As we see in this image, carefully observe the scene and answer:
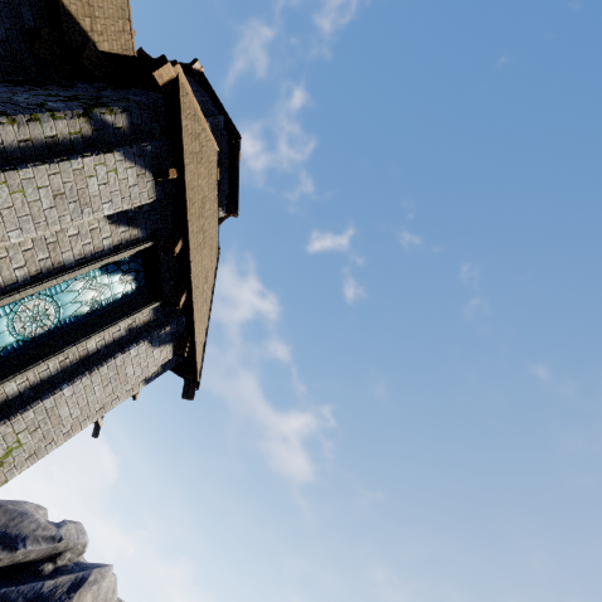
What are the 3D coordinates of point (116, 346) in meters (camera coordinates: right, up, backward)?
(-3.89, -0.97, -8.09)

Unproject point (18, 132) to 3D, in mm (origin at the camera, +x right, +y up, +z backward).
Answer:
(-3817, 2225, -5318)

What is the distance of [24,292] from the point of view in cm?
597

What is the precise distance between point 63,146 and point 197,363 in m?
5.56

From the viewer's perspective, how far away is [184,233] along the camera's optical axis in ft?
26.2

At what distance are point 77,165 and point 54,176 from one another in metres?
0.39

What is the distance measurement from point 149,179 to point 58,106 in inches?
66.1

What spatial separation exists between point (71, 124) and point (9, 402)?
4.62 meters

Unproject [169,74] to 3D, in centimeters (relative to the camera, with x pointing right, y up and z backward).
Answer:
(-212, 351, -643)

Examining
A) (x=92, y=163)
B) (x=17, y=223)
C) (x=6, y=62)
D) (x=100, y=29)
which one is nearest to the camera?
(x=17, y=223)

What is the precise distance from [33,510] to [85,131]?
25.0 ft

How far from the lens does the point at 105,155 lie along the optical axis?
628cm

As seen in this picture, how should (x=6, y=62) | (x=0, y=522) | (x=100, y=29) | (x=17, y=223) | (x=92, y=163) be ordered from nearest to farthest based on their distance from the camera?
(x=17, y=223), (x=92, y=163), (x=0, y=522), (x=6, y=62), (x=100, y=29)

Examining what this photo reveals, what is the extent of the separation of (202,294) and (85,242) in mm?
3624

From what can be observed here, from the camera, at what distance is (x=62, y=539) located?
294 inches

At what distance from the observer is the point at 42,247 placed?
240 inches

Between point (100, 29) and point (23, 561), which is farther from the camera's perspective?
point (100, 29)

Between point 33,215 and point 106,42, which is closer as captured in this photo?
point 33,215

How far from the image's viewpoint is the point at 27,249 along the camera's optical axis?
19.4 ft

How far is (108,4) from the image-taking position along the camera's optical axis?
943cm

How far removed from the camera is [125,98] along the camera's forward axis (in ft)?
22.5

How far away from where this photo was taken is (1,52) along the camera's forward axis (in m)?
7.30
